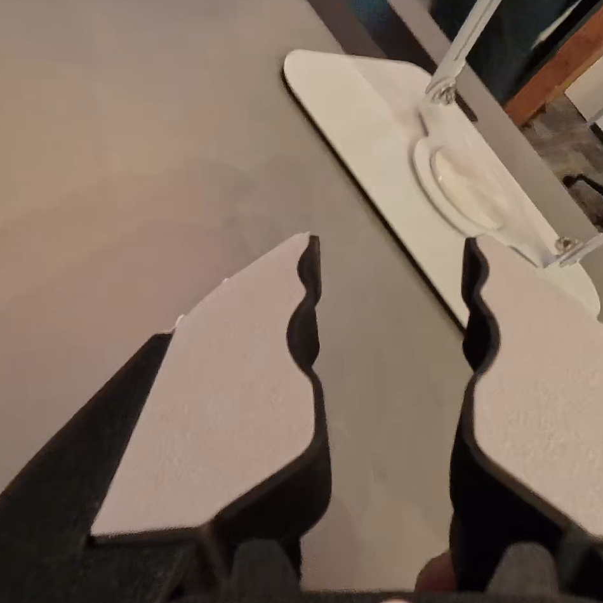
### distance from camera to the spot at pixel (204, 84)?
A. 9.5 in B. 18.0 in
A. 9.5 in

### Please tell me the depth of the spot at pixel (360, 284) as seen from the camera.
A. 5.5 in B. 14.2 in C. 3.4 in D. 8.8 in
D. 8.8 in

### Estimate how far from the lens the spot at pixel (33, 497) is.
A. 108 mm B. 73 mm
B. 73 mm

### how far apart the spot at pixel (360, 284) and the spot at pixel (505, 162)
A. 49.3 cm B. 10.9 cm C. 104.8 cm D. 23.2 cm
D. 23.2 cm

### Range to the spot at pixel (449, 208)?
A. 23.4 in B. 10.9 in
B. 10.9 in

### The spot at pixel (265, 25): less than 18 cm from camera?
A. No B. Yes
A. No

